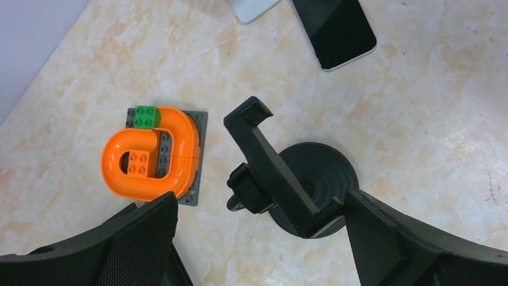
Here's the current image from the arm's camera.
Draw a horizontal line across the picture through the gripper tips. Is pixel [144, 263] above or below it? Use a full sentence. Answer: In the picture, pixel [144, 263] is below the gripper tips.
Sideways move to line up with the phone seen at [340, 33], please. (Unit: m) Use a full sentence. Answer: The left/right gap between the gripper fingers and the phone seen at [340, 33] measures 0.092 metres to the right.
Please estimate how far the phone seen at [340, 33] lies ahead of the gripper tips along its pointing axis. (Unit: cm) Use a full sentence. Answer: To be level with the phone seen at [340, 33], the gripper must still advance 25.8 centimetres.
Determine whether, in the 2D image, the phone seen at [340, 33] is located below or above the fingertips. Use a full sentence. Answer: In the 2D image, the phone seen at [340, 33] is above the fingertips.
